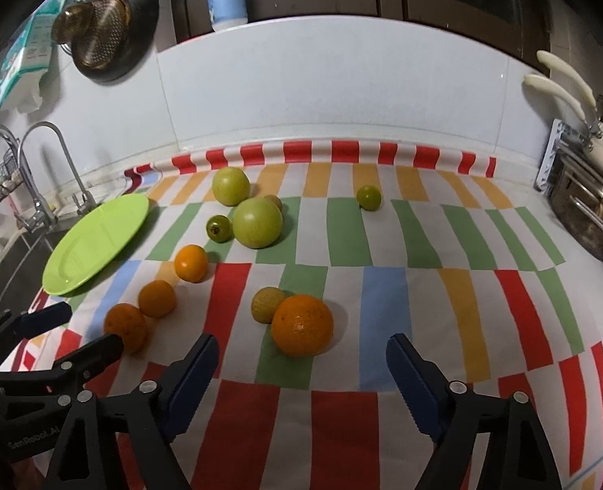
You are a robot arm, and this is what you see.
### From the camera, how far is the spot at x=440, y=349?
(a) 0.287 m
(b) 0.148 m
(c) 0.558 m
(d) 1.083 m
(b)

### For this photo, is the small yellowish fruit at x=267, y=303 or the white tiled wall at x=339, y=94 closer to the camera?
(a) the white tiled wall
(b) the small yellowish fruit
(b)

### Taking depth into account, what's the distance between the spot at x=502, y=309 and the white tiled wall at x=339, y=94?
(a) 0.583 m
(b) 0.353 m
(b)

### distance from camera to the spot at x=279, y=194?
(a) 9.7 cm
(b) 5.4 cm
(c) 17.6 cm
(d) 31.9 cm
(d)

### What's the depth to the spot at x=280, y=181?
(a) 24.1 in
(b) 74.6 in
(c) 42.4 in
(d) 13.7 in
(d)

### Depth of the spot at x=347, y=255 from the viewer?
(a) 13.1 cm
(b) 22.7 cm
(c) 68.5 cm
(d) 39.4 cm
(b)

